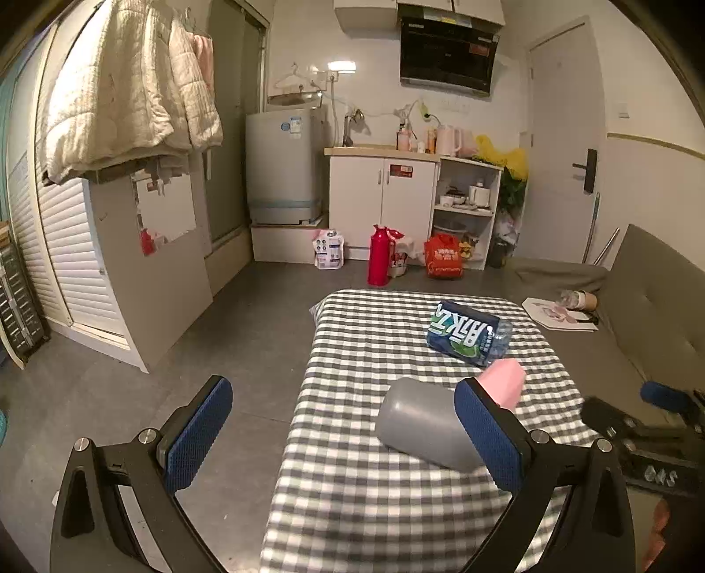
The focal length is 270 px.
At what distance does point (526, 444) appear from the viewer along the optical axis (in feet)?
0.194

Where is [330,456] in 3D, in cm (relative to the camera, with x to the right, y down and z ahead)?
(-1.2, 15.1, 23.4)

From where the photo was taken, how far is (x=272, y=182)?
5.398ft

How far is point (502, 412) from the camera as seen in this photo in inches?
3.02

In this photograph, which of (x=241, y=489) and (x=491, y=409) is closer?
(x=491, y=409)

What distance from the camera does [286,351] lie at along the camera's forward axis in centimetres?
111.5

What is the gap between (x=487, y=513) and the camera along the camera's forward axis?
167 millimetres

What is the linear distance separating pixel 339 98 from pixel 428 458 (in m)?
2.316

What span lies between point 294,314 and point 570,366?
3.984ft

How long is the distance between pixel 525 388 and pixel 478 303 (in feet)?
0.722

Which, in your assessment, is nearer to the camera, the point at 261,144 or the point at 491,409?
the point at 491,409

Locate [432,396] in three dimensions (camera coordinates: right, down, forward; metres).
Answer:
(0.078, 0.082, 0.218)

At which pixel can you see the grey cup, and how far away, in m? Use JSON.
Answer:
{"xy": [422, 420], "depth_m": 0.199}

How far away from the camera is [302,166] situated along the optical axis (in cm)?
156.9

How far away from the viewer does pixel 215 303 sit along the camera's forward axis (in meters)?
1.434

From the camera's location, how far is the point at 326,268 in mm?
1848

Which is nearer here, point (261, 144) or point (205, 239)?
point (205, 239)

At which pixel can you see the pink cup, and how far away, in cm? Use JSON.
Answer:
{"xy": [506, 378], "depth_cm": 24.5}

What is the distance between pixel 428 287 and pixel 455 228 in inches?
24.42
